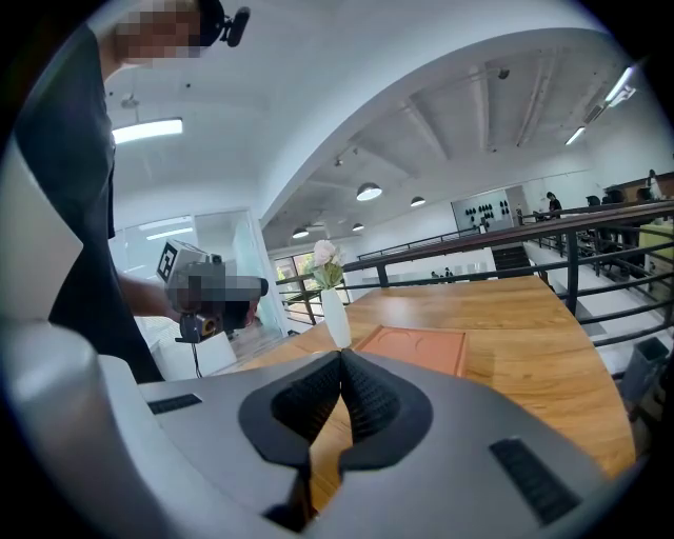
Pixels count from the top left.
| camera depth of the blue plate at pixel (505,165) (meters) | not in frame |
| depth reading for the box at pixel (414,350) (meters) | 0.3 |
